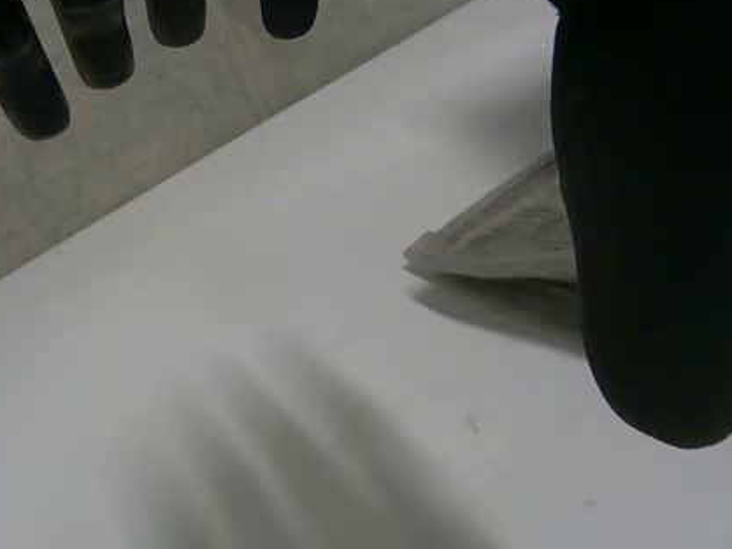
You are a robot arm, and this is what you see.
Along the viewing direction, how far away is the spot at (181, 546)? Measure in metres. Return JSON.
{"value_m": 0.231}
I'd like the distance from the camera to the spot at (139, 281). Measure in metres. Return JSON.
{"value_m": 0.461}
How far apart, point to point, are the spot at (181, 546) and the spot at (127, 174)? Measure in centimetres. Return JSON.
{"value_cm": 49.6}
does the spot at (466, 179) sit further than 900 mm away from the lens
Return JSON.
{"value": false}
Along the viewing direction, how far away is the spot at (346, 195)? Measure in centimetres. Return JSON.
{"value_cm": 44.3}
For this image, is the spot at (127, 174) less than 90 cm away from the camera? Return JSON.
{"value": true}
